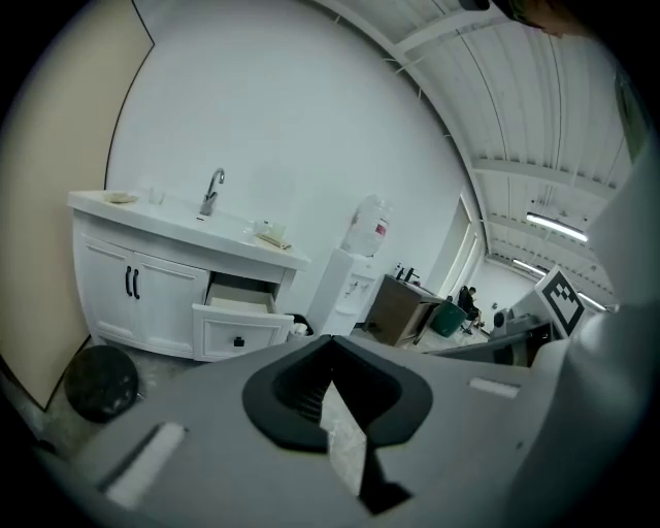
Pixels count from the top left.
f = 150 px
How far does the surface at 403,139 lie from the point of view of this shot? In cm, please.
119.9 centimeters
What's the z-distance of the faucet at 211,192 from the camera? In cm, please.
71.0 centimeters
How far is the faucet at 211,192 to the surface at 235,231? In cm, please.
29.4 centimeters
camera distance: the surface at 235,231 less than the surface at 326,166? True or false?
true
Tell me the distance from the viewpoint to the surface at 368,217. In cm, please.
109.0 centimeters
